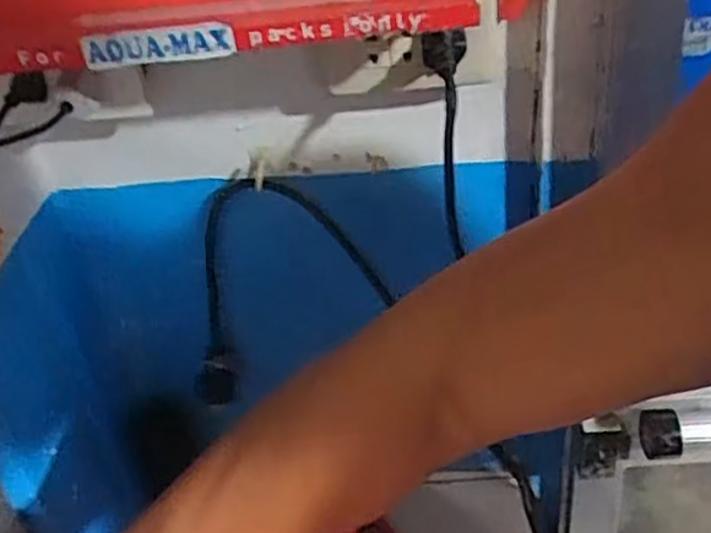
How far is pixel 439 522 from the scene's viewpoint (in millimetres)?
739

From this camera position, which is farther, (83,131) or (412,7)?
(83,131)

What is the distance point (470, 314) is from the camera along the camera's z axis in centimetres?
37.7

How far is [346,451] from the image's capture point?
41.0cm

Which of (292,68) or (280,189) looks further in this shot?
(280,189)

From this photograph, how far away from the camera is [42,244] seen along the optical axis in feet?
2.183

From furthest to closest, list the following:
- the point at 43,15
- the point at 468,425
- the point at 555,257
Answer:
the point at 43,15 > the point at 468,425 > the point at 555,257

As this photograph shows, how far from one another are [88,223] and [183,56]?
0.262 metres

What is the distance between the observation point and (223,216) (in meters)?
0.654

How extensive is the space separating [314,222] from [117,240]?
17.3cm

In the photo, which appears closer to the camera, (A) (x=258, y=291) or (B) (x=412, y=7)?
(B) (x=412, y=7)

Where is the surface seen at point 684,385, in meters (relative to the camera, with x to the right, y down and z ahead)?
(0.150, 0.054, 0.353)

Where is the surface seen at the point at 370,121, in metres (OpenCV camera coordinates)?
(0.012, -0.115, 0.612)

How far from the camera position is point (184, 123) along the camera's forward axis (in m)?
0.615

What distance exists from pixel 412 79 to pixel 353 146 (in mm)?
105

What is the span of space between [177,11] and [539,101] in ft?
0.921

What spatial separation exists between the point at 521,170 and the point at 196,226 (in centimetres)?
27.7

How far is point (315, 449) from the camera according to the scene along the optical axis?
1.345 feet

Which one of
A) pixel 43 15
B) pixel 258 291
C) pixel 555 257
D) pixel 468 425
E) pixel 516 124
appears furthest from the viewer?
pixel 258 291

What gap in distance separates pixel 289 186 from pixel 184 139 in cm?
9.3

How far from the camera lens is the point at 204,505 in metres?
0.419

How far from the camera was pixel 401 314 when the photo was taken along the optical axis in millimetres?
408

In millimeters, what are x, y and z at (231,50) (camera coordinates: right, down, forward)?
(-71, -123, 441)
